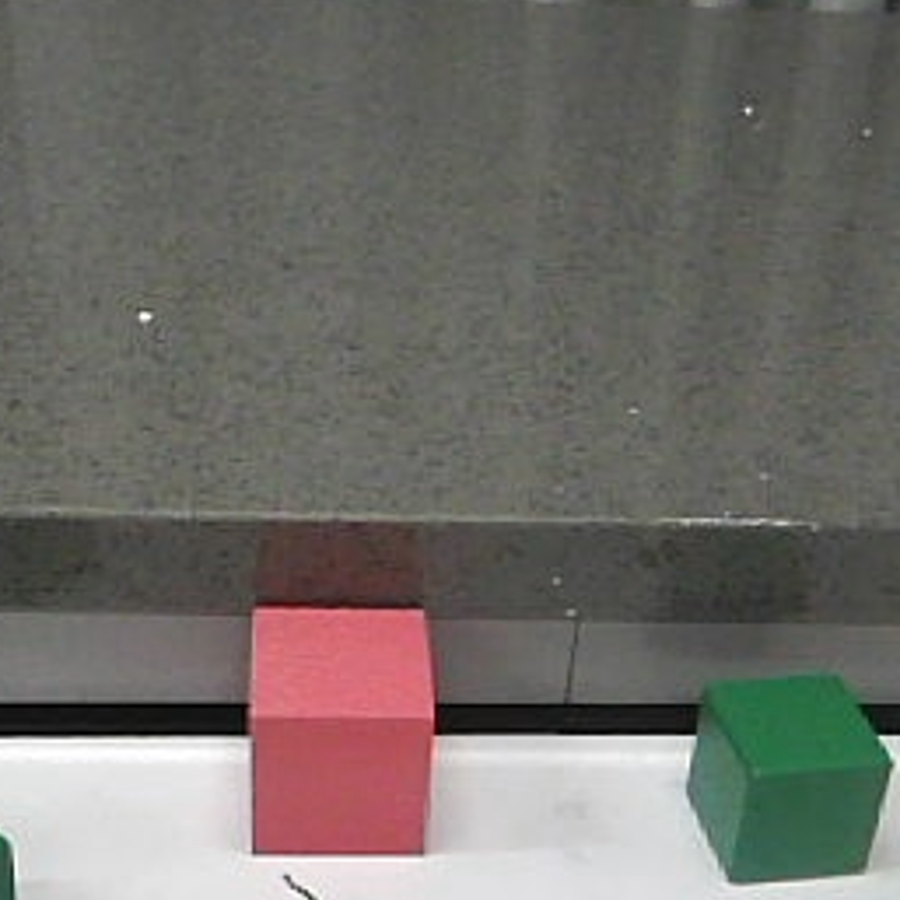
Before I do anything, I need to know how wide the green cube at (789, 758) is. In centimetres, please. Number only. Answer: 7
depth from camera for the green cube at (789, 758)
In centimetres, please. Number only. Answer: 55
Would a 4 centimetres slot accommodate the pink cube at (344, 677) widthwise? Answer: No.
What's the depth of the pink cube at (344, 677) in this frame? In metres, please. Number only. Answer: 0.56
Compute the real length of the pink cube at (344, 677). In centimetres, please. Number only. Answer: 8
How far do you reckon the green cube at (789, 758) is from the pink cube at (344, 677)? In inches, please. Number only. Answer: 6
